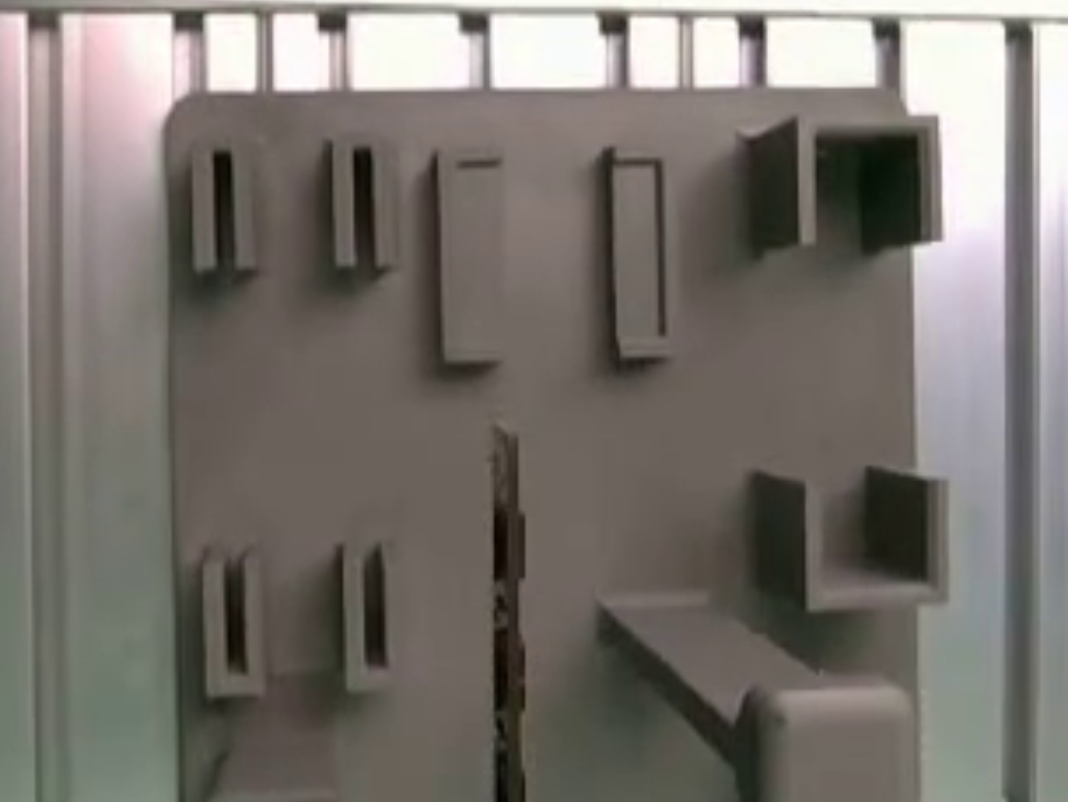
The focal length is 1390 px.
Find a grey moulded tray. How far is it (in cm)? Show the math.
Pixel: (649, 281)
Edge pixels: (175, 500), (938, 485)
Size in the image = √((938 − 175)² + (500 − 485)²) = 763 px
Actual size ≈ 20.2 cm
Distance from the camera = focal length × actual size / size in the image = 1390 × 20.2 / 763 = 36.8 cm
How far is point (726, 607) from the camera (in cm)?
38.8
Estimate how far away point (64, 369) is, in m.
0.379
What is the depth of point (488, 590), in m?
0.384
